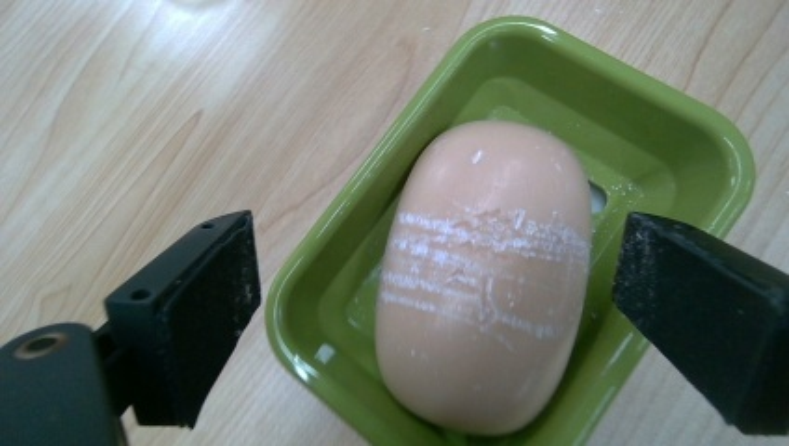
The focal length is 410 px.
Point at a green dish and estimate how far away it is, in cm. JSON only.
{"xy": [693, 140], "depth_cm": 11.4}
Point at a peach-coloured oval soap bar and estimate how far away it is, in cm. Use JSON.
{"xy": [484, 279], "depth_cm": 10.6}
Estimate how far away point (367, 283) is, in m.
0.140
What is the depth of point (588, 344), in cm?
11.9
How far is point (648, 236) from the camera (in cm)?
8.5
